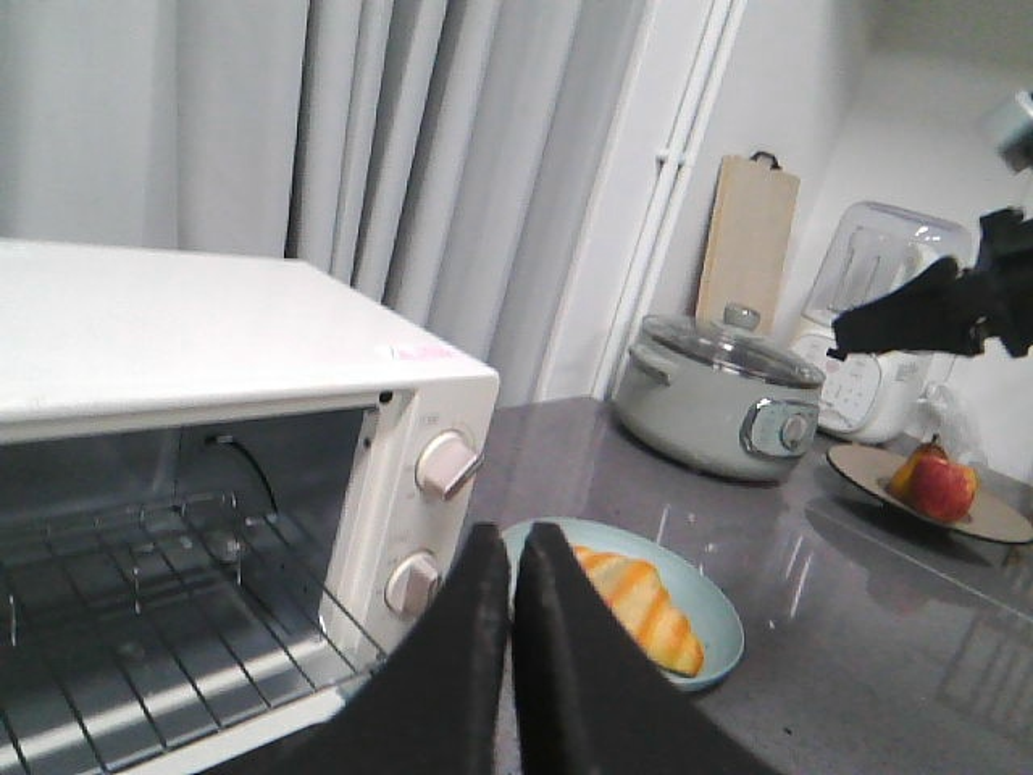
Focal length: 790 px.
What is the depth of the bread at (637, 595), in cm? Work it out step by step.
True size ≈ 10.4 cm
Edge pixels: (607, 553), (694, 673)
Size in the image = √((694 - 607)² + (673 - 553)²) = 148 px
Depth = focal length × true size / size in the image = 790 × 10.4 / 148 = 55.5 cm
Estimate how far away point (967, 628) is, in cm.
73.5
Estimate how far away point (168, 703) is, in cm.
37.2
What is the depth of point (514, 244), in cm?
91.9
